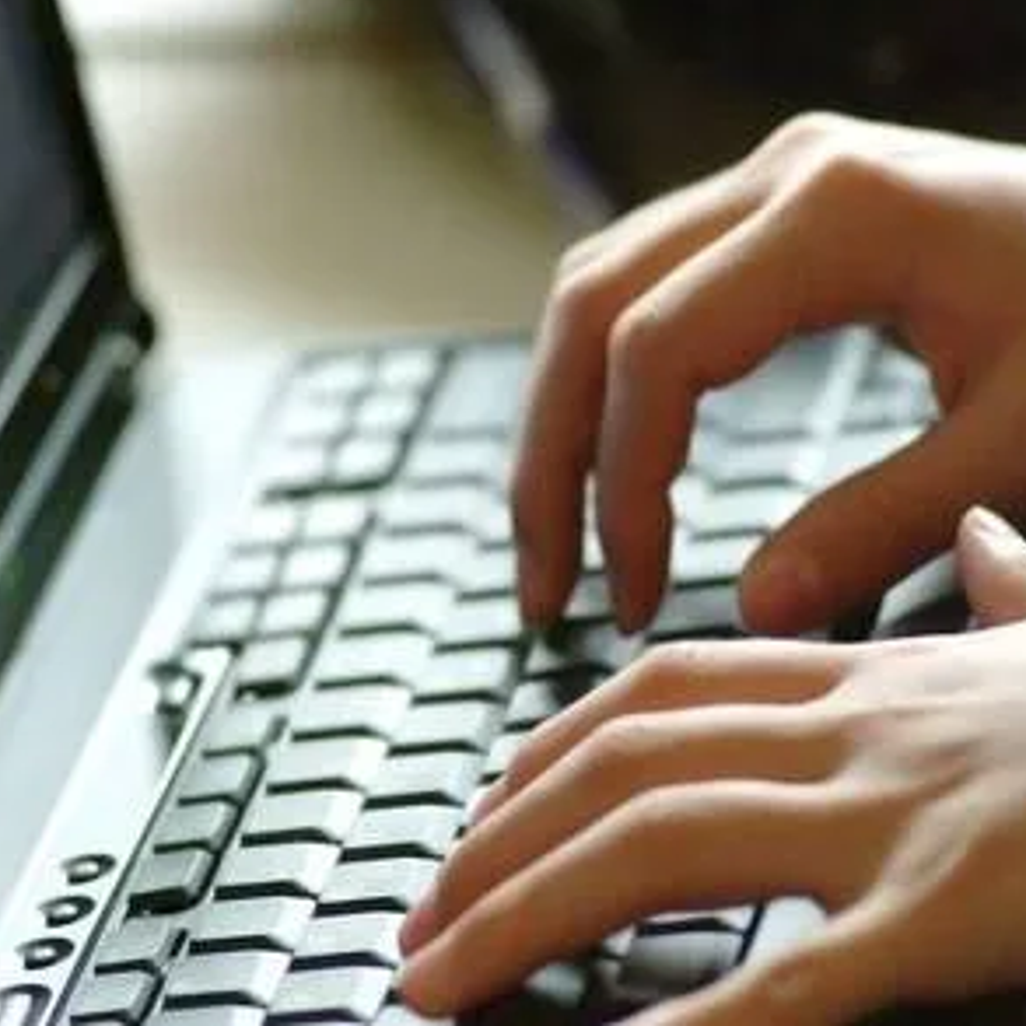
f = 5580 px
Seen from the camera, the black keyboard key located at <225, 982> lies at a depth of 787 millimetres.
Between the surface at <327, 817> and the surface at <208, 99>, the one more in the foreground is the surface at <327, 817>.
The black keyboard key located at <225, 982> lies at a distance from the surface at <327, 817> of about 46 millimetres.
